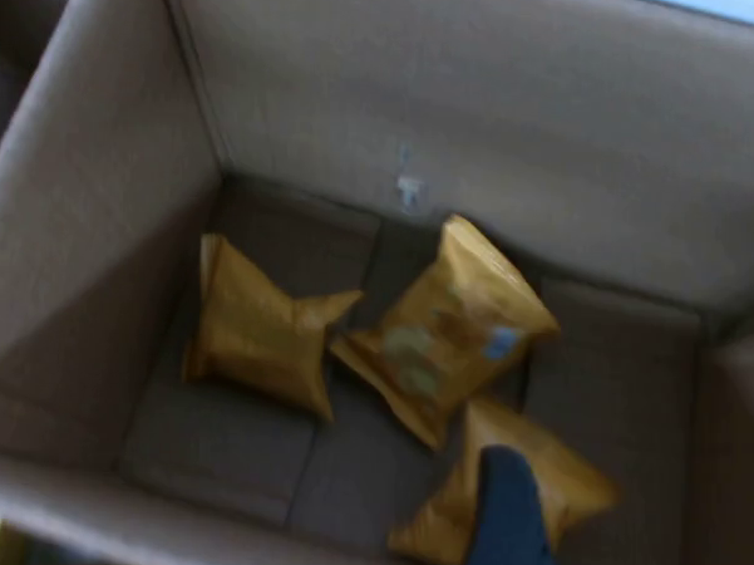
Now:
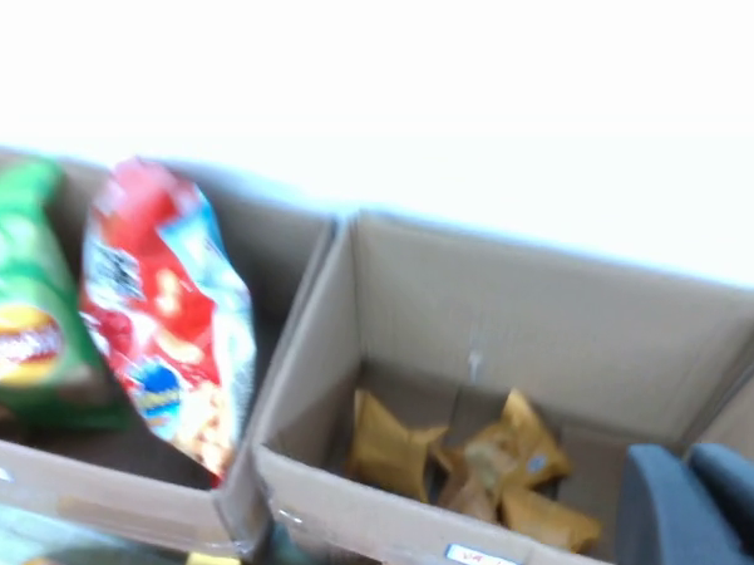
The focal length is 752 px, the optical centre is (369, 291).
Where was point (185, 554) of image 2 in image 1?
out of view
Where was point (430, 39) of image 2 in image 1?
out of view
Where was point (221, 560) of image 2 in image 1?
out of view
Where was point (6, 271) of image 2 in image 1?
out of view
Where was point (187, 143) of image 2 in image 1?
out of view
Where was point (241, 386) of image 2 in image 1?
out of view
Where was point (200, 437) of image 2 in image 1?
out of view
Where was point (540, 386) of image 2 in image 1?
[511, 221]
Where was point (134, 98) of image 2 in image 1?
out of view
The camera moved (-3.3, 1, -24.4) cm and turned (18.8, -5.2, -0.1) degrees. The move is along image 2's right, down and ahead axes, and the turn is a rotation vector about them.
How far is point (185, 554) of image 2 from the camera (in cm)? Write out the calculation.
Same point in image 1: out of view, so can't triangulate
Depth ≈ 52.2 cm
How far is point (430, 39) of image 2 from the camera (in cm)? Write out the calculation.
Same point in image 1: out of view, so can't triangulate
Depth ≈ 40.6 cm
